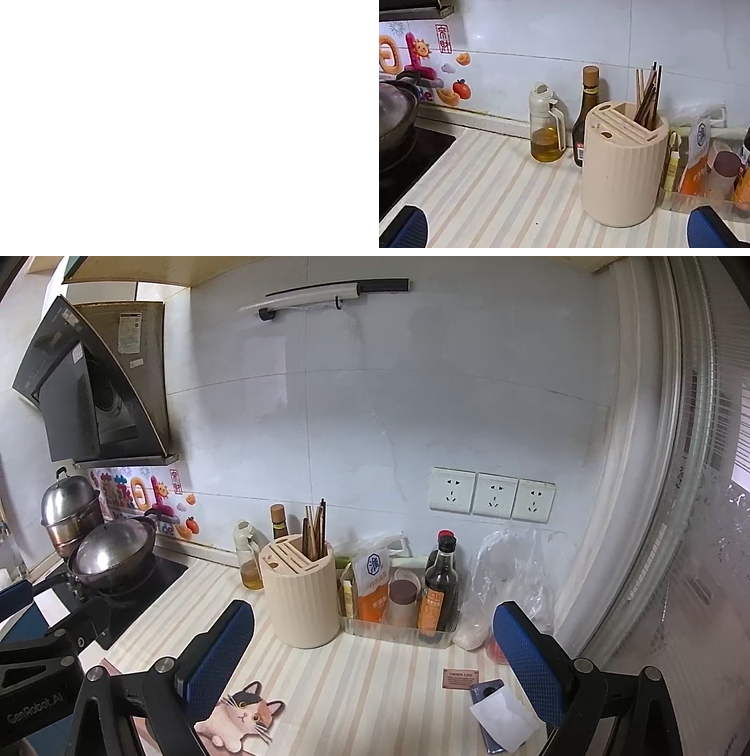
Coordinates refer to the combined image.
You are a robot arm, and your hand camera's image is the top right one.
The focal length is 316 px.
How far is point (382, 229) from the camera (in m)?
0.570
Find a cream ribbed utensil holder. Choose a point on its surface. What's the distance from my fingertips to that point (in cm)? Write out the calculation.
Where the fingertips would meet: pixel (553, 196), depth ~ 13.1 cm
Cream ribbed utensil holder: pixel (624, 164), depth ~ 48.8 cm
Ahead = object depth - fingertip depth = 48.8 - 13.1 = 35.7 cm
Right of the fingertips ~ 11.2 cm
Down from the fingertips ~ 4.4 cm
Total distance = sqrt(ahead**2 + right**2 + down**2) = sqrt(35.7**2 + 11.2**2 + 4.4**2) = 37.7 cm
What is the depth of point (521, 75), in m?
0.737
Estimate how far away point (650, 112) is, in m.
0.523
